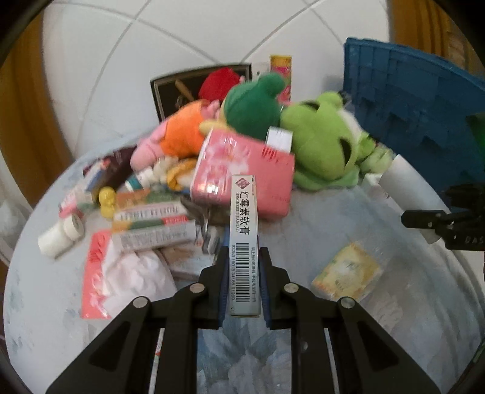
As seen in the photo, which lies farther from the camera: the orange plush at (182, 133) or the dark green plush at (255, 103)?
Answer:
the orange plush
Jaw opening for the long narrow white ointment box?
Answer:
17 millimetres
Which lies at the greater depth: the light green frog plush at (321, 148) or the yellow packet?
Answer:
the light green frog plush
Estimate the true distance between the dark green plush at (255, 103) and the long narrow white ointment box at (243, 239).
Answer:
204 millimetres
